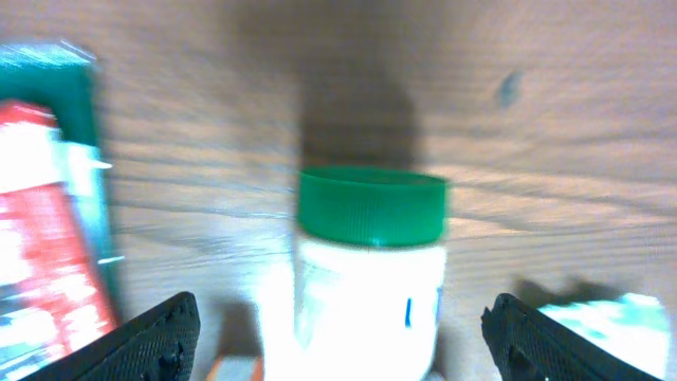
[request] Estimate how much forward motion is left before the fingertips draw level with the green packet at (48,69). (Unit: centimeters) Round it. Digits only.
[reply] 10
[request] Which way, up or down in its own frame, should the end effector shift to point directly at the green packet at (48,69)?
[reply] up
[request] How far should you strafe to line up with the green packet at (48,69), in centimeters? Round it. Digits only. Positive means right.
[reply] -14
